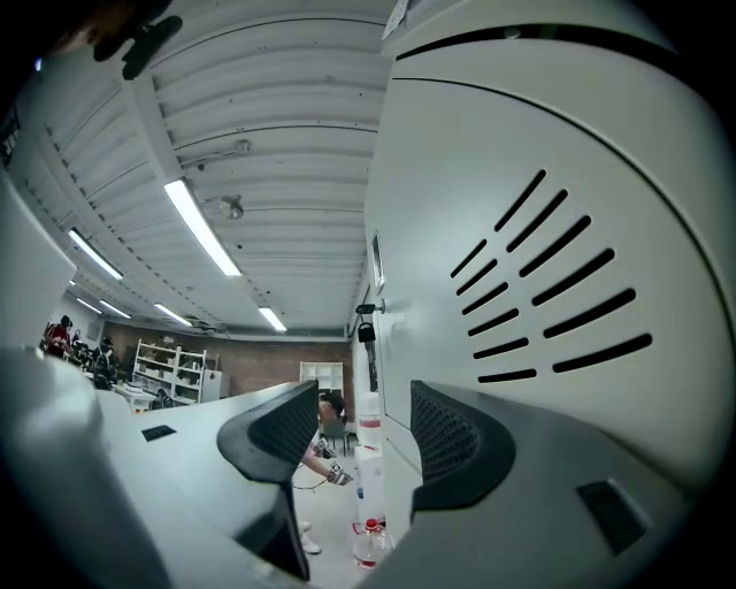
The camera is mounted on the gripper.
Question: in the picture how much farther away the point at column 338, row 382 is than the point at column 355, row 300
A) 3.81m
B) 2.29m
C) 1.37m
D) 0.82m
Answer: D

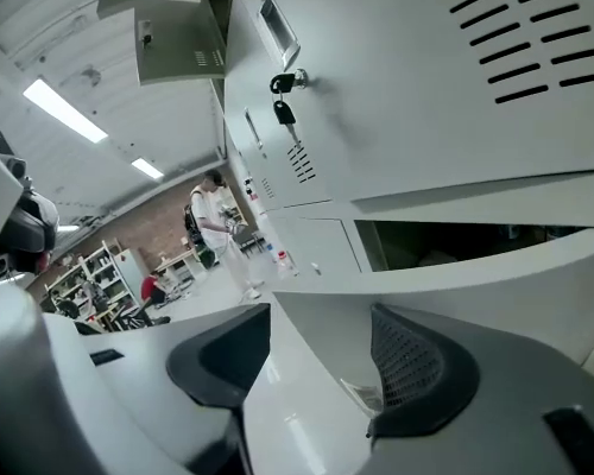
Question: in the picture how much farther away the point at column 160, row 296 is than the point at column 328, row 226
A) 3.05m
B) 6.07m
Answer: A

